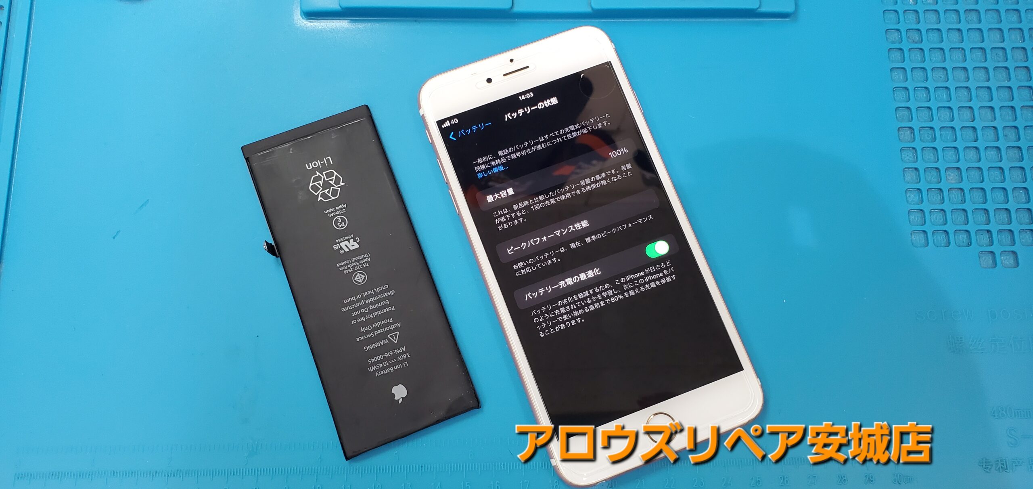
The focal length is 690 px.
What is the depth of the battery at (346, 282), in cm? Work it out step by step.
Edge pixels: (297, 127), (413, 433)
Physical size across the view: about 11.7 cm
Size in the image = sqrt((413 - 297)^2 + (433 - 127)^2) = 327 px
Distance = focal length * physical size / size in the image = 690 * 11.7 / 327 = 24.7 cm
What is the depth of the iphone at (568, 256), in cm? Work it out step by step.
Edge pixels: (522, 45), (672, 461)
Physical size across the view: about 15.9 cm
Size in the image = sqrt((672 - 522)^2 + (461 - 45)^2) = 442 px
Distance = focal length * physical size / size in the image = 690 * 15.9 / 442 = 24.8 cm
